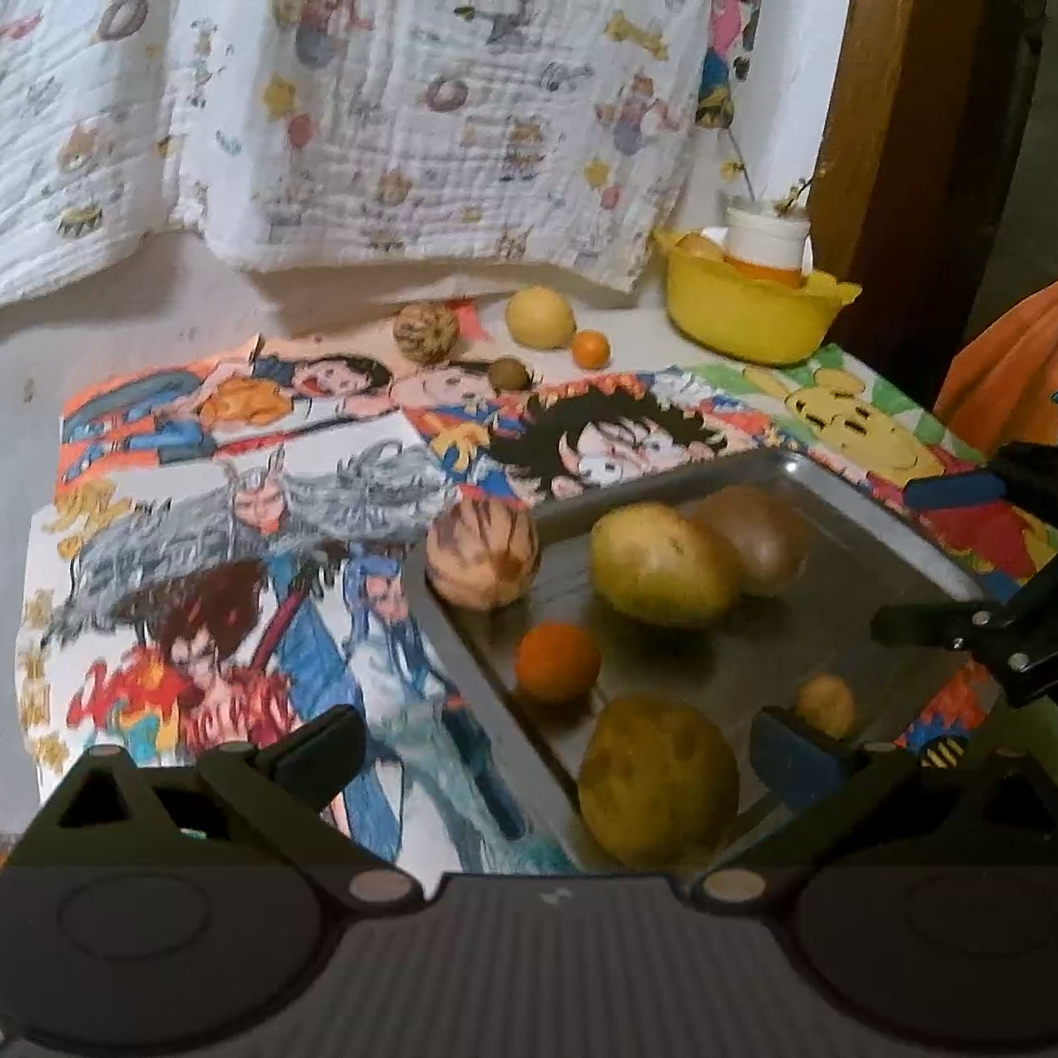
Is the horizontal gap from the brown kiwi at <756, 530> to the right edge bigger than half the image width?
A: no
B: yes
A
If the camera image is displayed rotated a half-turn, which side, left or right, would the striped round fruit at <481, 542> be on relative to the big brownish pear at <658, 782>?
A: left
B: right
B
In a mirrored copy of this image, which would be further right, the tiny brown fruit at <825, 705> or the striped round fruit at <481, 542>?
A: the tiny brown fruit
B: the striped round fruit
B
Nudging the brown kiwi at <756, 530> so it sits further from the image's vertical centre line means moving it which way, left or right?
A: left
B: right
B
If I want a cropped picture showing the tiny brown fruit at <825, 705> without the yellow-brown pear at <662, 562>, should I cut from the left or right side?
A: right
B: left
B
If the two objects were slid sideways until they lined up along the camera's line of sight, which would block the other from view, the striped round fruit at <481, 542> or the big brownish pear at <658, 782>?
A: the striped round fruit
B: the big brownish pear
B
